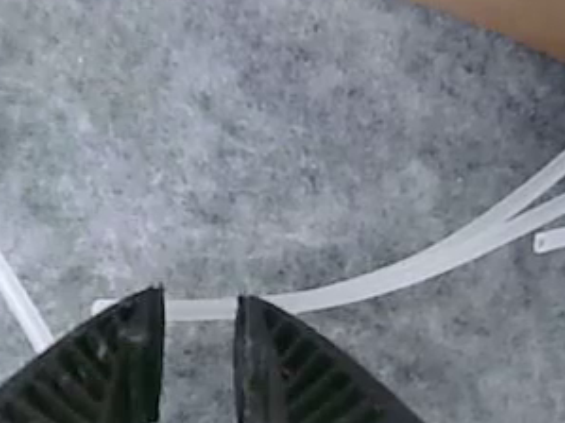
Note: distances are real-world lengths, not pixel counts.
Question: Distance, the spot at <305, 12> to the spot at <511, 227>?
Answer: 5.1 centimetres

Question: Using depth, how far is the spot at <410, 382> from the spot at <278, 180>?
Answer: 4.0 centimetres

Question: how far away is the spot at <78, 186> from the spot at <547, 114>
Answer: 8.0 centimetres

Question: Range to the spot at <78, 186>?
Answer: 13.7 centimetres

